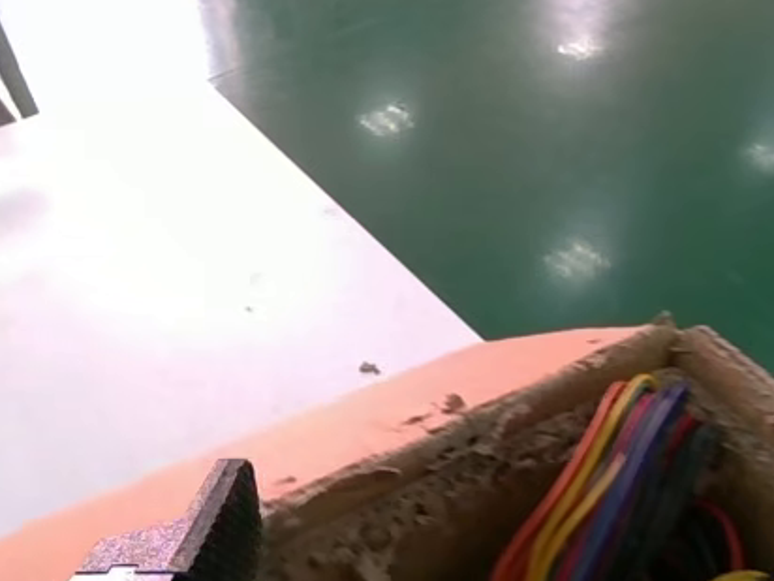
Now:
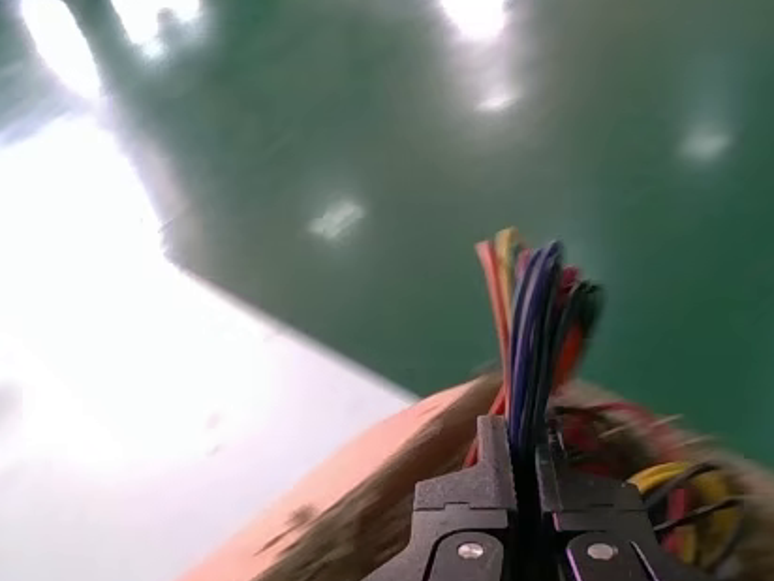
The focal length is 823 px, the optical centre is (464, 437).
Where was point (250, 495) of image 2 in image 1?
[266, 363]
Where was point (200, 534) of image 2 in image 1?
[207, 387]
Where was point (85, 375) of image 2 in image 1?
[124, 200]
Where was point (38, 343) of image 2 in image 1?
[82, 155]
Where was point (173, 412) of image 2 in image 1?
[206, 262]
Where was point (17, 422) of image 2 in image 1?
[46, 227]
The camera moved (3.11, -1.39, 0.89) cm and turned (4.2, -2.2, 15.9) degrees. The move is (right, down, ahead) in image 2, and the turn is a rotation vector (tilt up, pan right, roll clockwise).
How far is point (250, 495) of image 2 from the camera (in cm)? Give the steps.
Same point in image 1: (266, 363)
Lens distortion: small
With the camera's turn undone = (266, 363) rotated by (-4.2, 2.2, -15.9) degrees = (295, 475)
Disparity in x = 295 - 250 = 45 px
Pixels from centre = 295 - 464 = -169 px
Depth = (focal length * move right - pixels from centre * move ahead) / disparity = (823 * 3.11 - (-169) * 0.89) / 45 = (2559.53 - (-150.41)) / 45 = 2709.94 / 45 = 60.2 cm
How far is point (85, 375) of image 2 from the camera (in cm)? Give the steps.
Same point in image 1: (124, 200)
Lens distortion: small
With the camera's turn undone = (124, 200) rotated by (-4.2, 2.2, -15.9) degrees = (123, 361)
Disparity in x = 123 - 85 = 38 px
Pixels from centre = 123 - 464 = -341 px
Depth = (focal length * move right - pixels from centre * move ahead) / disparity = (823 * 3.11 - (-341) * 0.89) / 38 = (2559.53 - (-303.49)) / 38 = 2863.02 / 38 = 75.3 cm
